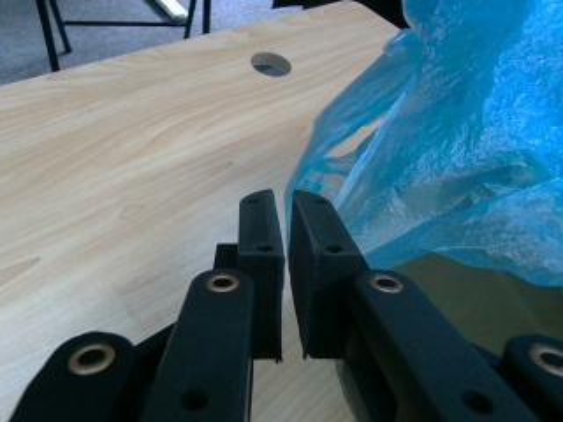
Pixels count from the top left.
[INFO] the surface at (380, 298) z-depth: 6.8 centimeters
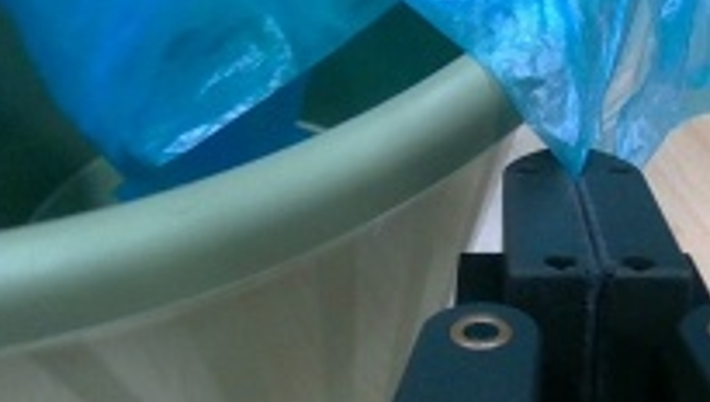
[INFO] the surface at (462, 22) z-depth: 9.4 centimeters
